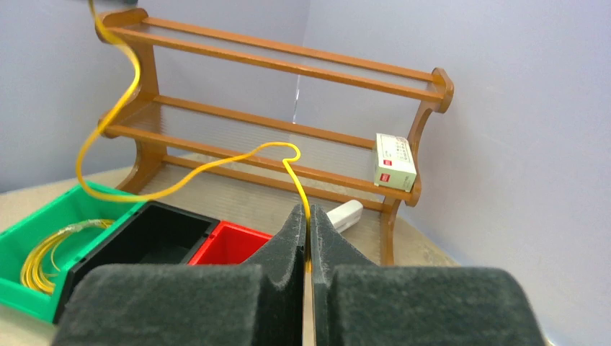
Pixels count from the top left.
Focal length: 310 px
- further back: point (x=197, y=47) or point (x=233, y=194): point (x=233, y=194)
- Euclidean distance point (x=233, y=194) to point (x=386, y=210): 30.4cm
- point (x=567, y=89) z distance from camera: 38.9cm
- farther from viewpoint point (x=302, y=94) vs point (x=556, y=182): point (x=302, y=94)
- depth of point (x=550, y=228): 44.4cm
- estimated depth of point (x=386, y=210): 59.6cm
- point (x=550, y=228) ↔ point (x=302, y=94) distance: 62.8cm
- point (x=567, y=89) to point (x=556, y=182) dist: 12.4cm
